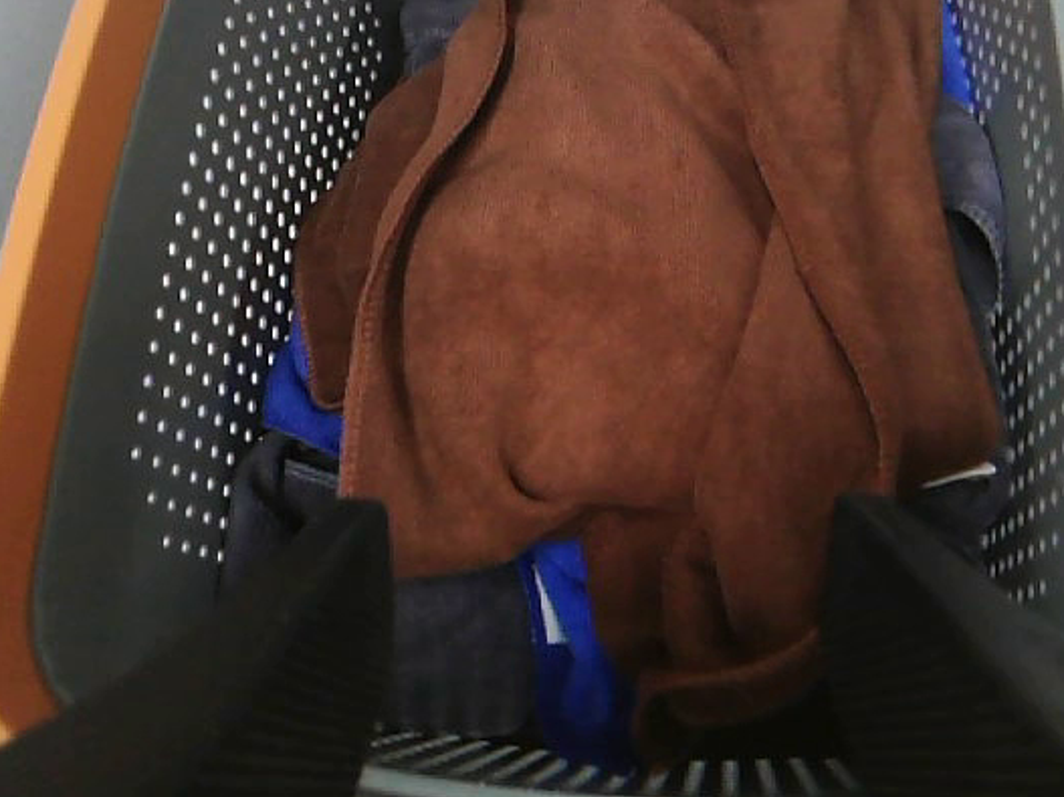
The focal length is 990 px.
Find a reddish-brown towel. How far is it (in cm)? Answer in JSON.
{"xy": [628, 291], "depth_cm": 28.8}
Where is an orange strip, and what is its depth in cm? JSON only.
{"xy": [63, 271], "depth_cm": 24.8}
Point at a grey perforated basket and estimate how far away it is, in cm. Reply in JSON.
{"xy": [204, 271], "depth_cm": 31.3}
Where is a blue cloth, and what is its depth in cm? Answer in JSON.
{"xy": [293, 402], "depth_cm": 33.0}
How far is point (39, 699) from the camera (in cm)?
21.3
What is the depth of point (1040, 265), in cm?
26.8
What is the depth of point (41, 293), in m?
0.24
